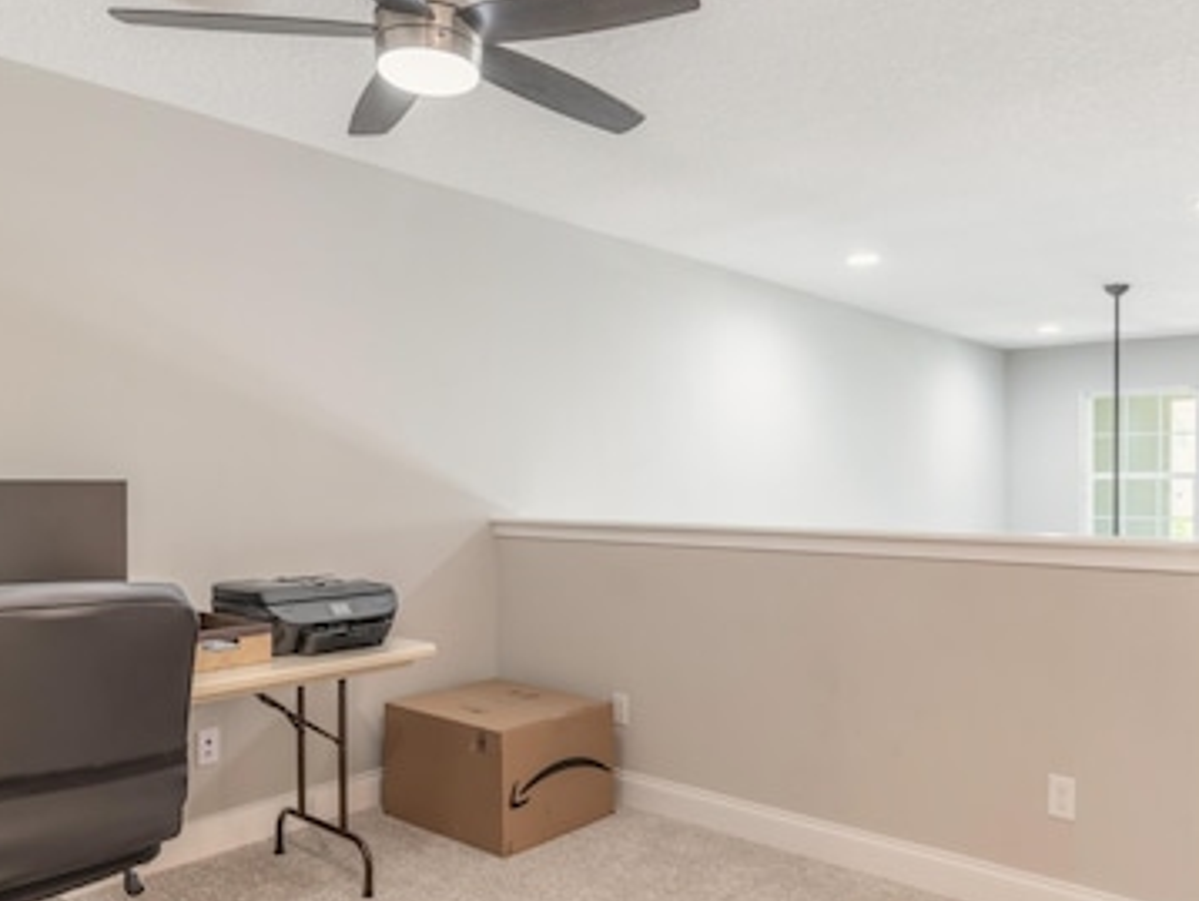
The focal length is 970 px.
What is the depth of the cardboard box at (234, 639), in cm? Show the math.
Edges: (196, 642), (273, 642)
Real size: about 21.2 cm
Size in the image = 273 - 196 = 77 px
Depth = focal length * real size / size in the image = 970 * 21.2 / 77 = 267.1 cm
